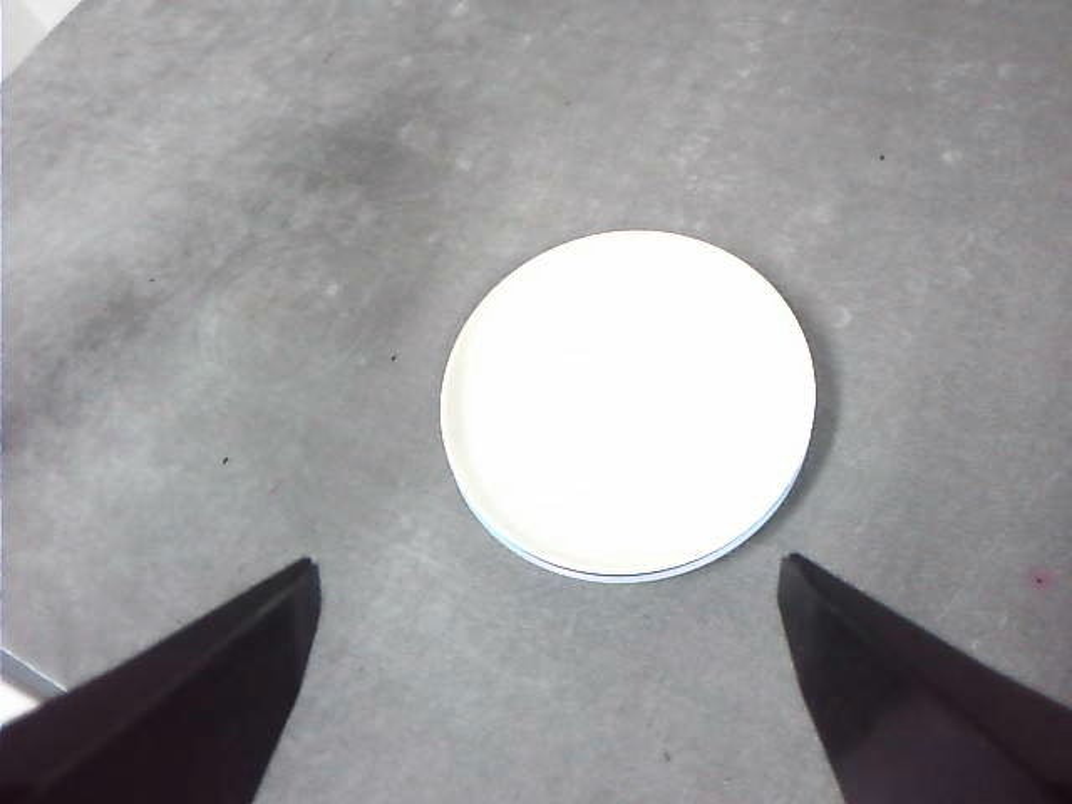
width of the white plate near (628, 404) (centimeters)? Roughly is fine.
21
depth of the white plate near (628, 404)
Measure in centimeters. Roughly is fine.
44
